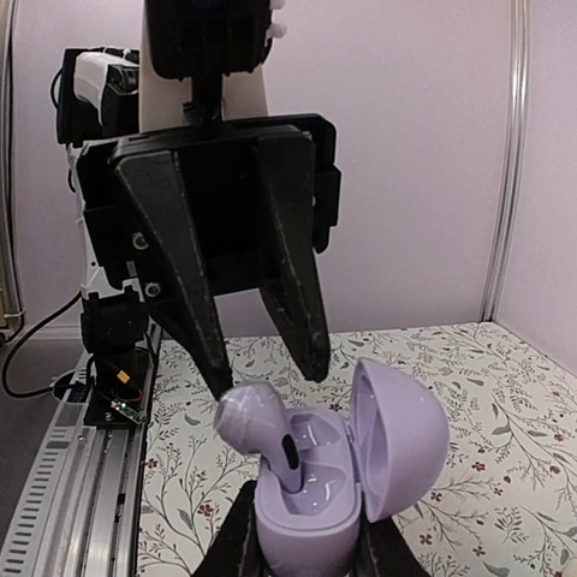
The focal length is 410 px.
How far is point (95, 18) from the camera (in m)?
0.53
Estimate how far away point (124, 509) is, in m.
0.34
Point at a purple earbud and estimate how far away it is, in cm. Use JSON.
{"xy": [250, 417], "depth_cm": 7.6}
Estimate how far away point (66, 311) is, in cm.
67.6
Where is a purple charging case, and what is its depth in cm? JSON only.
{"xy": [381, 459], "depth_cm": 7.2}
